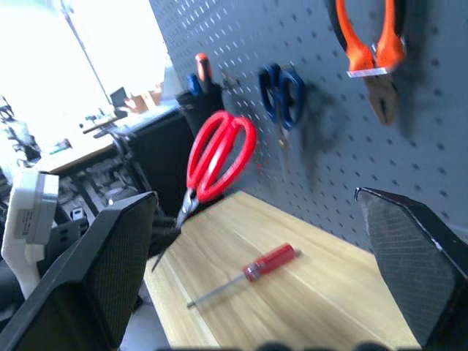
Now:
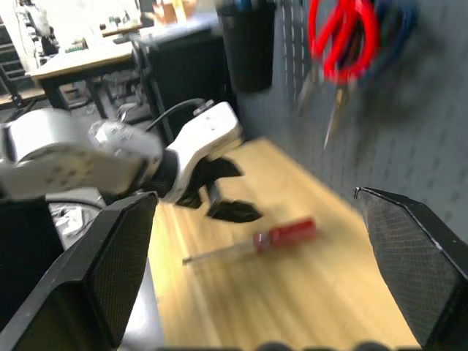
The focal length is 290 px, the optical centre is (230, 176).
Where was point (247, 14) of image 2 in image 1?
[201, 97]
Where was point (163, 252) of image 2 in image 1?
[169, 304]
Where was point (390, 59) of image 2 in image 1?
[305, 112]
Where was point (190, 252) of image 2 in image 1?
[192, 298]
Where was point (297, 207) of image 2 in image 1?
[275, 239]
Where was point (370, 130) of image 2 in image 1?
[311, 163]
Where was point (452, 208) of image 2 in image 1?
hidden
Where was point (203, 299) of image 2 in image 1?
[210, 333]
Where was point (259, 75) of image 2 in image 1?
hidden
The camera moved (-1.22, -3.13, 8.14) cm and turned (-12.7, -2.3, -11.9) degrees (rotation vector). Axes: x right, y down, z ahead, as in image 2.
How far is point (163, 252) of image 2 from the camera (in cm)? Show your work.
Same point in image 1: (169, 304)
Lens distortion: small
Corrected for the turn = (169, 304) rotated by (12.7, 2.3, 11.9) degrees = (168, 220)
Parallax in y = 220 − 252 = -32 px
Pixels from centre = 220 − 176 = 44 px
Depth = (focal length × move down − pixels from centre × move ahead) ÷ parallax = (290 × (-3.13) − 44 × 8.14) ÷ (-32) = (-907.7 − 358.16) ÷ (-32) = -1265.86 ÷ (-32) = 39.6 cm
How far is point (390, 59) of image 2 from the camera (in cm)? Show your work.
Same point in image 1: (305, 112)
Lens distortion: small
Corrected for the turn = (305, 112) rotated by (12.7, 2.3, 11.9) degrees = (343, 59)
Parallax in x = 343 − 390 = -47 px
Pixels from centre = 343 − 230 = 113 px
Depth = (focal length × move right − pixels from centre × move ahead) ÷ parallax = (290 × (-1.22) − 113 × 8.14) ÷ (-47) = (-353.8 − 919.82) ÷ (-47) = -1273.62 ÷ (-47) = 27.1 cm
